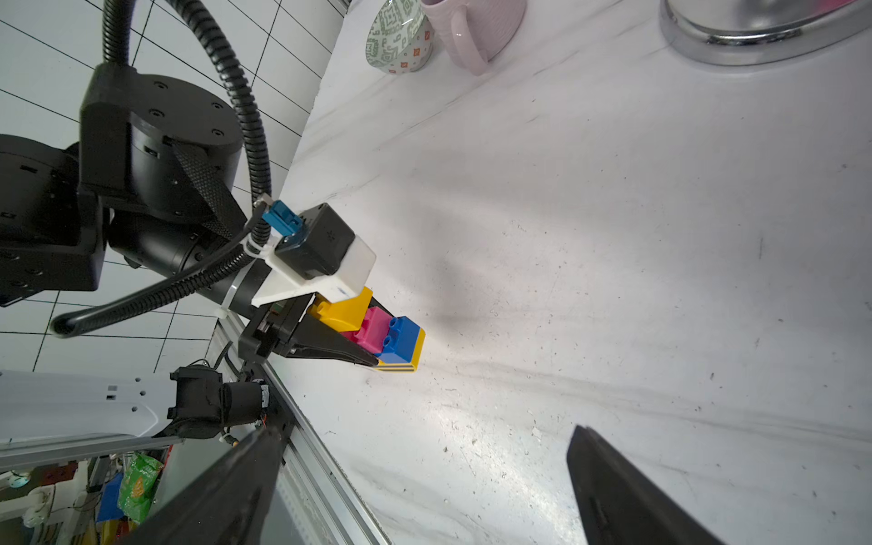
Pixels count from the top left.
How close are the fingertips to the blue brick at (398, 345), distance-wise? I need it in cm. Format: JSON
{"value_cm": 16.4}
